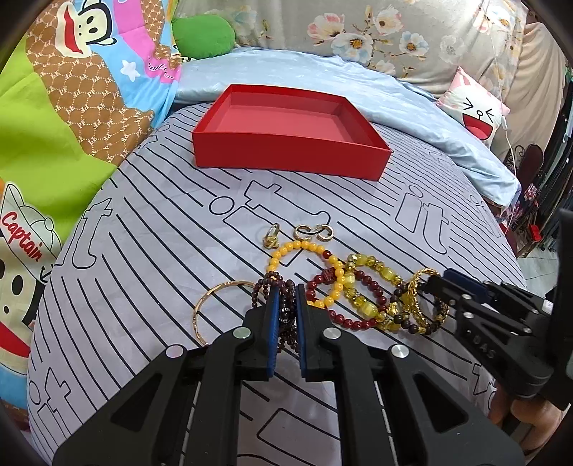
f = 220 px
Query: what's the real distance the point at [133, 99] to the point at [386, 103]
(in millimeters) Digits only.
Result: 627
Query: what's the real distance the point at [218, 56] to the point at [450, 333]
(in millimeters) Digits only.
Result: 1160
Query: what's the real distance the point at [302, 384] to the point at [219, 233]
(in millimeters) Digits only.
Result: 143
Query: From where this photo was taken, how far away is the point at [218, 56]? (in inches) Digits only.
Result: 28.4
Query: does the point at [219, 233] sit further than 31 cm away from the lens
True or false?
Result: False
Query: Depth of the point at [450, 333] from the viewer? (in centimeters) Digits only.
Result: 15.3
